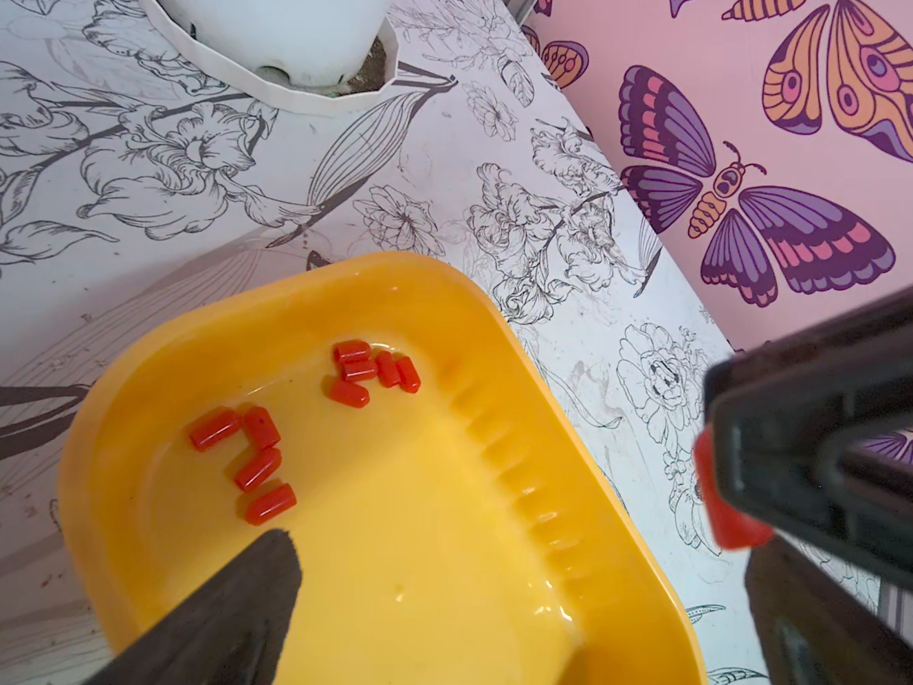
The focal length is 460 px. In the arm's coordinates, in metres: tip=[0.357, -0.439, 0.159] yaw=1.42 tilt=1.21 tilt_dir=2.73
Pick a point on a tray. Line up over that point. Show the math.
Tray: pixel (489, 598)
Going straight down, the gripper lands at: (325, 621)
Gap right in the image ≈ 0.078 m
Gap up in the image ≈ 0.013 m
Image right, in the arm's axes = (cos(yaw), sin(yaw)) = (cos(1.42), sin(1.42)) = (0.150, 0.989)
Image up, in the arm's axes = (-sin(yaw), cos(yaw)) = (-0.989, 0.150)
Move = gap right × image right + gap up × image up = 0.078 × (0.150, 0.989) + 0.013 × (-0.989, 0.150) = (-0.001, 0.079) m
New position = tip + move = (0.357, -0.439) + (-0.001, 0.079) = (0.356, -0.360) m
Distance to move = √((-0.001)² + 0.079²) = 0.079 m
Lined up to begin with (within 0.02 m)? 0.079 ≥ 0.02, so no
